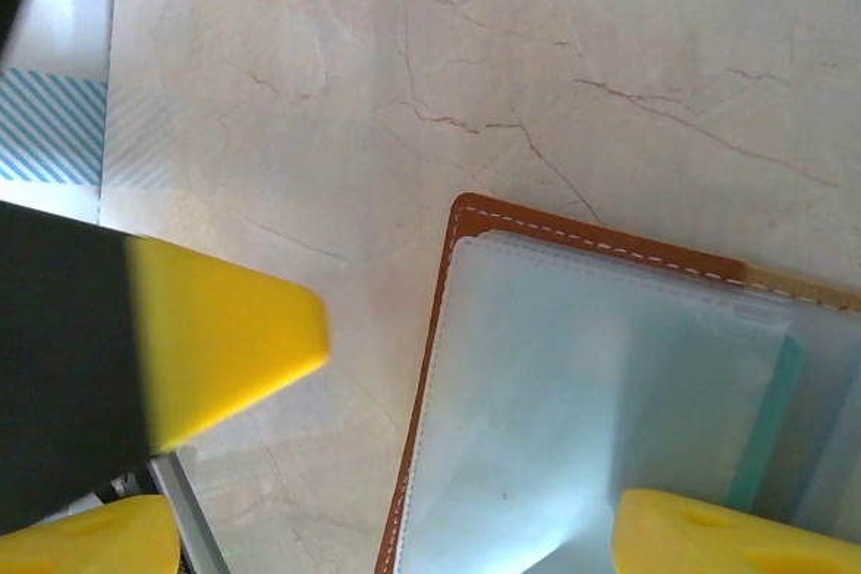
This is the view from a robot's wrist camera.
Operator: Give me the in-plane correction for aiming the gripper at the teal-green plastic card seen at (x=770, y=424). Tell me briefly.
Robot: I'd say 5.5 cm to the right and 2.0 cm up.
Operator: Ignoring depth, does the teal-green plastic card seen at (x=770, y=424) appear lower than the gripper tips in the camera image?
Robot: No.
